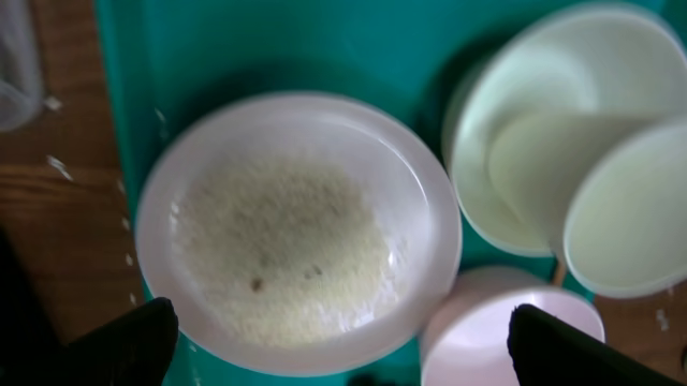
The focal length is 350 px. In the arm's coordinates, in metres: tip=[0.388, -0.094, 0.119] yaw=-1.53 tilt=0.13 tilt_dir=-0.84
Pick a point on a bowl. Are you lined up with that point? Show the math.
Bowl: at (323, 128)
Spot straight below the gripper: (323, 180)
Gap right in the picture ≈ 0.000 m
Gap up in the picture ≈ 0.030 m
Picture right, in the arm's axes = (cos(yaw), sin(yaw)) = (cos(-1.53), sin(-1.53)) = (0.041, -0.999)
Picture up, in the arm's axes = (-sin(yaw), cos(yaw)) = (0.999, 0.041)
Move = gap right · picture right + gap up · picture up = 0.000 · (0.041, -0.999) + 0.030 · (0.999, 0.041) = (0.030, 0.001) m
New position = tip + move = (0.388, -0.094) + (0.030, 0.001) = (0.418, -0.093) m
Length of the move = √(0.030² + 0.001²) = 0.030 m
Lined up (within 0.02 m)? 0.030 ≥ 0.02, so no
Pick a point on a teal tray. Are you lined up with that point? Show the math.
Teal tray: at (199, 53)
Spot straight below the gripper: (323, 180)
Gap right in the picture ≈ -0.062 m
Gap up in the picture ≈ 0.069 m
Picture right, in the arm's axes = (cos(yaw), sin(yaw)) = (cos(-1.53), sin(-1.53)) = (0.041, -0.999)
Picture up, in the arm's axes = (-sin(yaw), cos(yaw)) = (0.999, 0.041)
Move = gap right · picture right + gap up · picture up = -0.062 · (0.041, -0.999) + 0.069 · (0.999, 0.041) = (0.066, 0.065) m
New position = tip + move = (0.388, -0.094) + (0.066, 0.065) = (0.454, -0.029) m
Length of the move = √(0.066² + 0.065²) = 0.093 m
Lined up (within 0.02 m)? 0.093 ≥ 0.02, so no
